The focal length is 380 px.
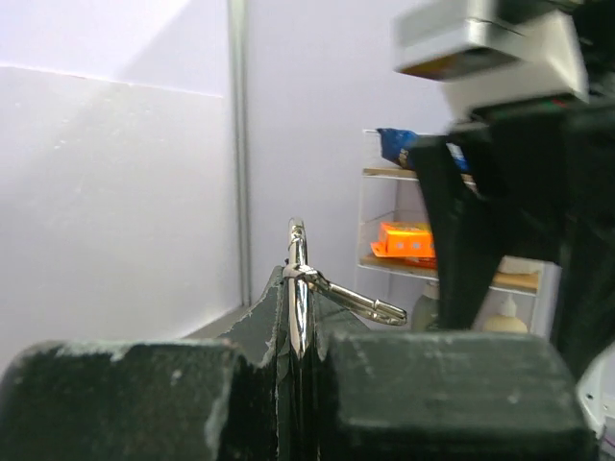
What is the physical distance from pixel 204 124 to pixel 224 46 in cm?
20.6

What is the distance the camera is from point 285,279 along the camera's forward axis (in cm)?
12.6

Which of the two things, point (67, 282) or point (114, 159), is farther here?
point (114, 159)

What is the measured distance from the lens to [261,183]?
1.00 meters

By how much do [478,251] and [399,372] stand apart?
0.647 ft

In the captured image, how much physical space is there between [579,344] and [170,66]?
87.3 cm

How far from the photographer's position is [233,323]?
3.216ft

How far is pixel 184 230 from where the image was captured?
0.90 metres

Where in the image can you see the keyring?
(295, 288)

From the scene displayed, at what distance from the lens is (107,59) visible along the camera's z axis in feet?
2.28

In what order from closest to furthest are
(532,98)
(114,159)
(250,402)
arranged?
(250,402) → (532,98) → (114,159)

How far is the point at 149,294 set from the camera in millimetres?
836

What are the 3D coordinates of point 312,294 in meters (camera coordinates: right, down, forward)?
(0.001, 0.018, 0.111)

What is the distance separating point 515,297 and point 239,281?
0.70 meters

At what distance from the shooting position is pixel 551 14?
0.475 feet

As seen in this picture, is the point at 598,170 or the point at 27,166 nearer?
the point at 598,170

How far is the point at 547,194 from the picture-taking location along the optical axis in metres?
0.18

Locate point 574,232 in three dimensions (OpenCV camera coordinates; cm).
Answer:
(10.7, 0.0, 15.1)
